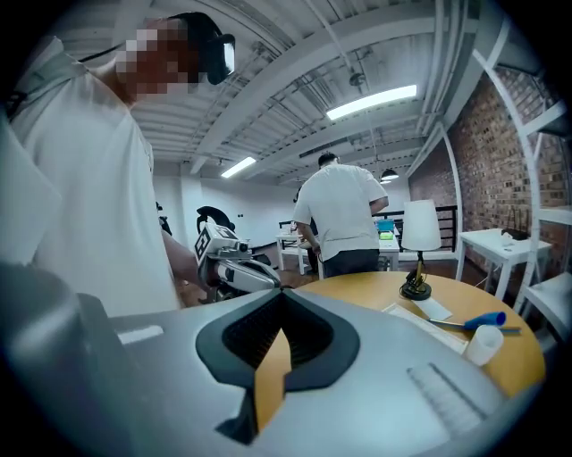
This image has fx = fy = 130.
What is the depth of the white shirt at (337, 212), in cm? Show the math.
Physical span ≈ 51.9 cm
Edges: (296, 206), (372, 218)
Span in pixels = sqrt((372 - 296)^2 + (218 - 206)^2) = 77 px
Depth = focal length * physical span / span in pixels = 130 * 51.9 / 77 = 87.6 cm
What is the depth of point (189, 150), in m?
2.854
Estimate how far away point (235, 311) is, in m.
0.067
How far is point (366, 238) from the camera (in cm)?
78.4
